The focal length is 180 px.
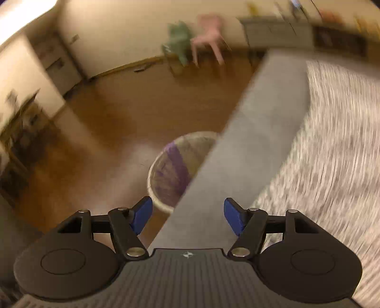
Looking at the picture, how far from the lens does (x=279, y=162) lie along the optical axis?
0.23 meters

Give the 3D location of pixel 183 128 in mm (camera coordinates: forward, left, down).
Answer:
(1160, 30, -219)

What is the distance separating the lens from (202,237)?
0.632 ft

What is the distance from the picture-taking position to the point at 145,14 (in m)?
1.77

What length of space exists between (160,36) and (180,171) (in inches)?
89.05

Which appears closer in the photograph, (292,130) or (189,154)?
(292,130)

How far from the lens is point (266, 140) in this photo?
10.11 inches

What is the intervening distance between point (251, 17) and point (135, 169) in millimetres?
1628

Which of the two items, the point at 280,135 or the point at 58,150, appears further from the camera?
the point at 58,150

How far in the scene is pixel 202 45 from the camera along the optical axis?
181.8 cm

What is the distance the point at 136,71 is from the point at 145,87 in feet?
2.97

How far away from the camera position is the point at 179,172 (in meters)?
0.62

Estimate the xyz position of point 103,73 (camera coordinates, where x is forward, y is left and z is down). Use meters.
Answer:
(3.199, 1.787, -1.891)

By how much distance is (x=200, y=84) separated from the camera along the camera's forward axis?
146.7cm

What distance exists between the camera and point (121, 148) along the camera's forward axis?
1245mm

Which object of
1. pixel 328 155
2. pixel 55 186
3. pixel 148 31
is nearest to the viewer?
pixel 328 155

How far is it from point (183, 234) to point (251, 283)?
163 millimetres
